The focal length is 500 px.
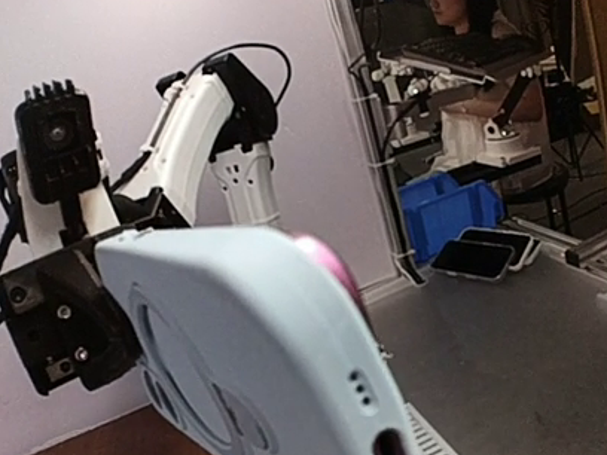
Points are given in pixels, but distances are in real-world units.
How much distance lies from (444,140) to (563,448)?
4.261 feet

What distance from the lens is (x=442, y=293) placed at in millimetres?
797

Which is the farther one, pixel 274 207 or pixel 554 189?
pixel 554 189

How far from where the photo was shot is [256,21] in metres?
0.743

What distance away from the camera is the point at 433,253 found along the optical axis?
92.9 centimetres

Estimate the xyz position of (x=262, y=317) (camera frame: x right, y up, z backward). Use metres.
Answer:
(-0.006, -0.013, -0.071)

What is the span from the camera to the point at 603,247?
737 millimetres

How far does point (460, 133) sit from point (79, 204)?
1.399 m

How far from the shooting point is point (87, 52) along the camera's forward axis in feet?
2.254

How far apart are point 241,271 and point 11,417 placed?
922 millimetres

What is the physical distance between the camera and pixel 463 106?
143.8cm

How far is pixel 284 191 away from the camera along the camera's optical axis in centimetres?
81.7

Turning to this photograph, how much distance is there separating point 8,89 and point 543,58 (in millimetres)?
912

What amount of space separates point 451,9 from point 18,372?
1.394 metres

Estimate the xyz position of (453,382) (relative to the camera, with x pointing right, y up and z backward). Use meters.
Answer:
(0.184, -0.192, -0.580)

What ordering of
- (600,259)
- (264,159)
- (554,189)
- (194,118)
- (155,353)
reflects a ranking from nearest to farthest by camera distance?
(155,353), (194,118), (264,159), (600,259), (554,189)

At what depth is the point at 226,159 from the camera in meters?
0.571

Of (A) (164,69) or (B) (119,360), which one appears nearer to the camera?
(B) (119,360)

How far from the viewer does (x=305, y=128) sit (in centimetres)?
80.2

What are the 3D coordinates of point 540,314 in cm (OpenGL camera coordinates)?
(33.4, -12.0, -64.5)

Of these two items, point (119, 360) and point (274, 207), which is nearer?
point (119, 360)

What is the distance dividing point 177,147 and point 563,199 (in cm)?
147.2

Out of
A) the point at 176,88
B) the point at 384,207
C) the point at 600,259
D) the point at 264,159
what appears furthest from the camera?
the point at 384,207
